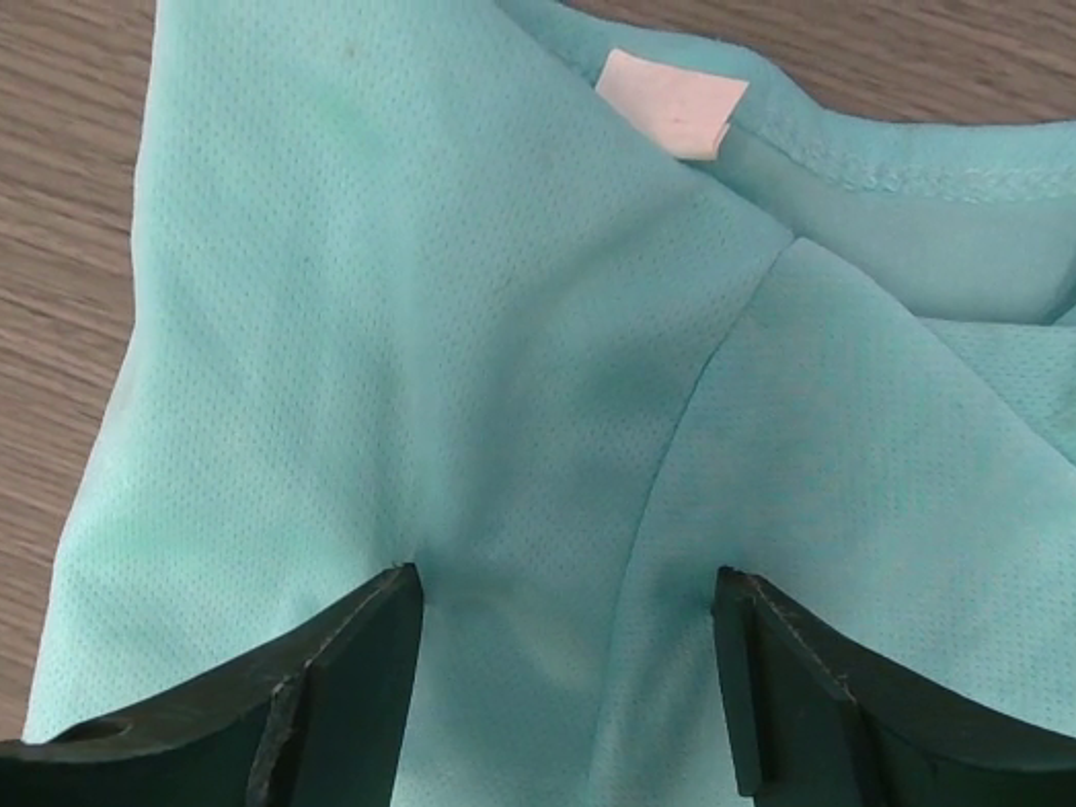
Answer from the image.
From where the picture was taken, the mint-teal t-shirt located at <539, 411> is about 5.6 inches away.
A gripper closing on the small pale tag located at <672, 103> needs an opening of about 0.5 inches.
Straight-line distance, the small pale tag located at <672, 103> to the mint-teal t-shirt located at <539, 411>: 2.3 inches.
Based on the photo, the length of the small pale tag located at <672, 103> is estimated at 0.9 inches.
